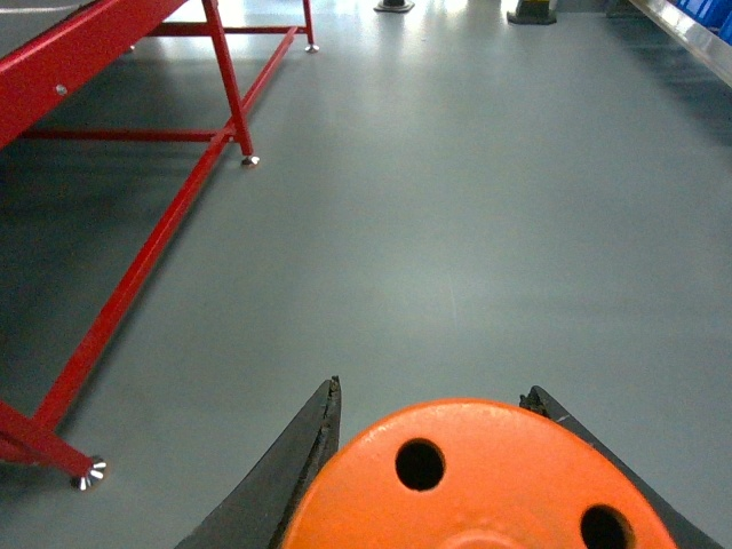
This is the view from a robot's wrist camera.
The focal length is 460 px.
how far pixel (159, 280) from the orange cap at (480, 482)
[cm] About 163.1cm
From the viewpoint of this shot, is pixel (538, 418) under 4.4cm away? Nope
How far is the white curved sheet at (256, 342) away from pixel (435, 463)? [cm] I don't see a white curved sheet.
